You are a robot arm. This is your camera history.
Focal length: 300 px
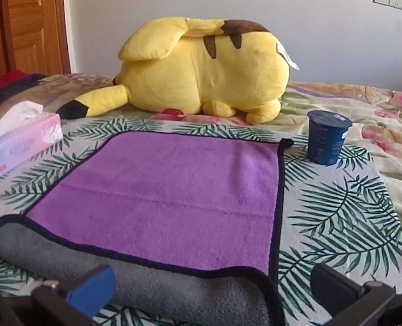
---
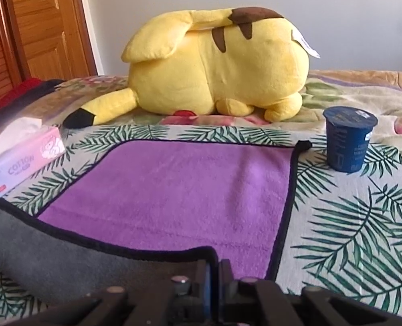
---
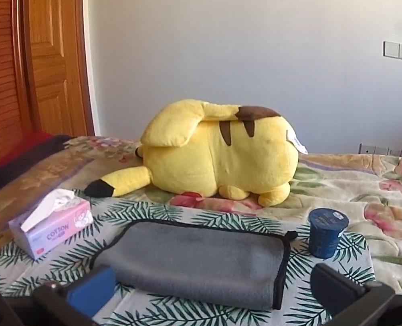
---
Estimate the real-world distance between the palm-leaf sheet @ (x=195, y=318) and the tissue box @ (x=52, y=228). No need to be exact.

307 mm

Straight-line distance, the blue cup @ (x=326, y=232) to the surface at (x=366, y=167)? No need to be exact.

482 mm

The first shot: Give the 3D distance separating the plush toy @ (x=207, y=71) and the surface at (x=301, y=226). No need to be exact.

416 mm

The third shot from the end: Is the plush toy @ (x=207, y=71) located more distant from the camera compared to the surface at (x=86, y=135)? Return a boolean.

true

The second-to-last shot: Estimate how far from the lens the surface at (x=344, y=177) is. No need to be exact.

321 mm

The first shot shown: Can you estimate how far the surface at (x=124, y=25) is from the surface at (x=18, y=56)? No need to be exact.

654 mm

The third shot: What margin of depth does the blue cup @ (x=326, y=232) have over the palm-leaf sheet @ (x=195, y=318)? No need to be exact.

79 mm

